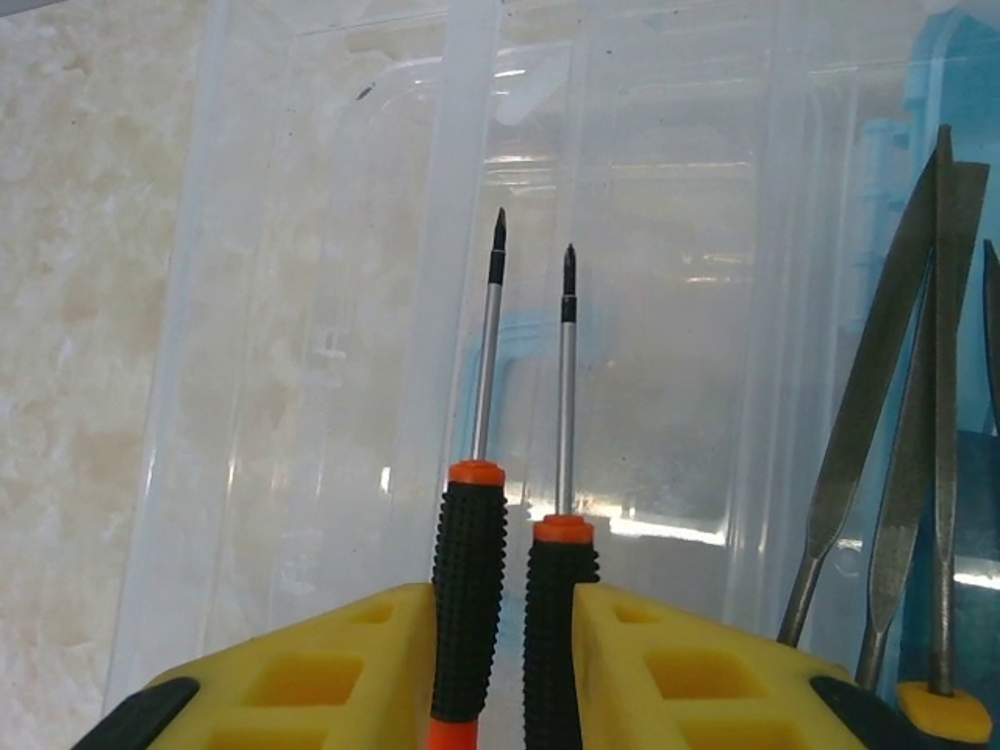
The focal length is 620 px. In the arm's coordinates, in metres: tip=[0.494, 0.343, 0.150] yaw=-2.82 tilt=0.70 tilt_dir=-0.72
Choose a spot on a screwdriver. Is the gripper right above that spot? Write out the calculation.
Screwdriver: pixel (466, 577)
Going straight down, the gripper lands at: (533, 597)
Offset right in the picture ≈ -0.014 m
Offset up in the picture ≈ 0.003 m
Picture right, in the arm's axes = (cos(yaw), sin(yaw)) = (cos(-2.82), sin(-2.82)) = (-0.949, -0.316)
Picture up, in the arm's axes = (-sin(yaw), cos(yaw)) = (0.316, -0.949)
Move = offset right × picture right + offset up × picture up = -0.014 × (-0.949, -0.316) + 0.003 × (0.316, -0.949) = (0.014, 0.002) m
Goal = tip + move = (0.494, 0.343) + (0.014, 0.002) = (0.508, 0.345) m
Length of the move = √(0.014² + 0.002²) = 0.014 m
Lined up (within 0.02 m)? 0.014 < 0.02, so yes
